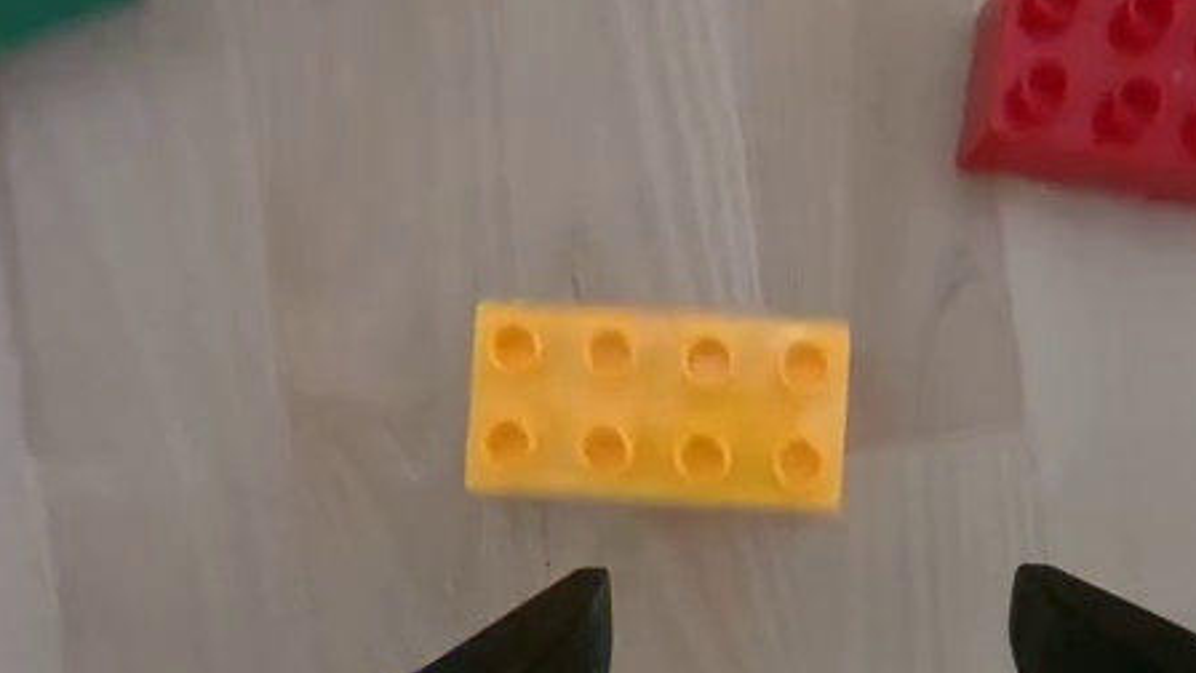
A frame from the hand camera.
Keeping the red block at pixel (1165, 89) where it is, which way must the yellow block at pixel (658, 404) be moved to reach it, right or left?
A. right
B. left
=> A.
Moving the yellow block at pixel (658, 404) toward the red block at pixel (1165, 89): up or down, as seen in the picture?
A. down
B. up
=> B.
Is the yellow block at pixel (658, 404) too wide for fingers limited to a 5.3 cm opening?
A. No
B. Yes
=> A.
